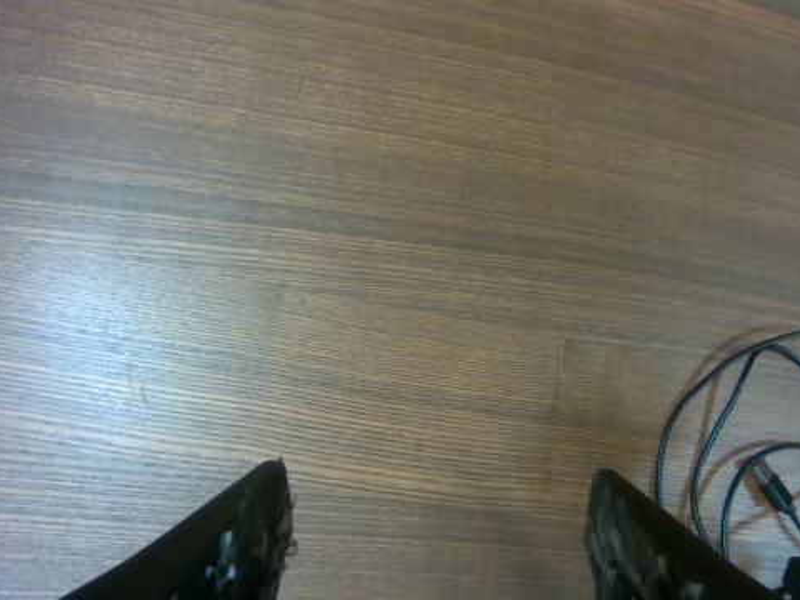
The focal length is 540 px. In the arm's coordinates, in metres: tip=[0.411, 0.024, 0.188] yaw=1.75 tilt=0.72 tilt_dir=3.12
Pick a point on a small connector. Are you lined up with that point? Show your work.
Small connector: at (775, 492)
Spot straight below the gripper: (378, 454)
Offset right in the picture ≈ 0.238 m
Offset up in the picture ≈ -0.023 m
Picture right, in the arm's axes = (cos(yaw), sin(yaw)) = (cos(1.75), sin(1.75)) = (-0.178, 0.984)
Picture up, in the arm's axes = (-sin(yaw), cos(yaw)) = (-0.984, -0.178)
Move = offset right × picture right + offset up × picture up = 0.238 × (-0.178, 0.984) + (-0.023) × (-0.984, -0.178) = (-0.020, 0.238) m
New position = tip + move = (0.411, 0.024) + (-0.020, 0.238) = (0.391, 0.262) m
Length of the move = √((-0.020)² + 0.238²) = 0.239 m
Lined up (within 0.02 m)? 0.239 ≥ 0.02, so no
